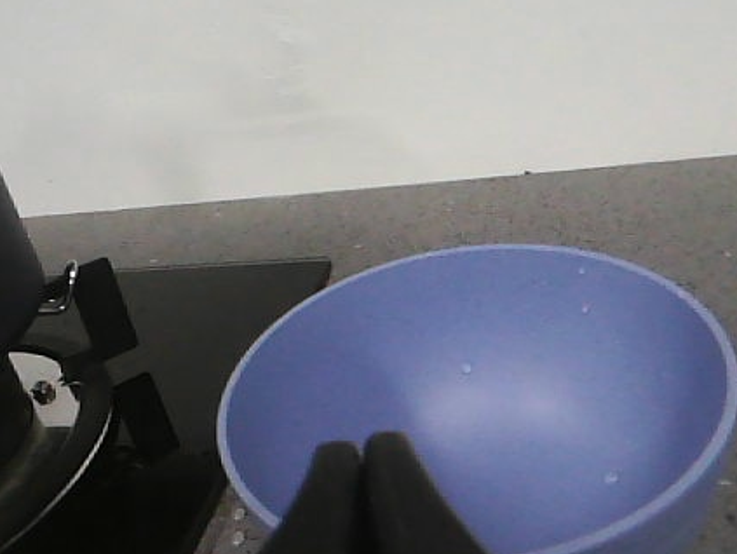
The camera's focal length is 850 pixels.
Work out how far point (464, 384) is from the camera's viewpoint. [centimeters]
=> roughly 32.6 cm
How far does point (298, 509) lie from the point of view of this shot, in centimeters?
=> roughly 9.2 cm
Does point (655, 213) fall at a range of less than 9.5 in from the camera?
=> no
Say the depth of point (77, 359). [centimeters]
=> roughly 39.1 cm
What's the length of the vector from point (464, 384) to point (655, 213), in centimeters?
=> roughly 19.1 cm
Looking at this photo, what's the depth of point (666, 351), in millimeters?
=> roughly 267 mm
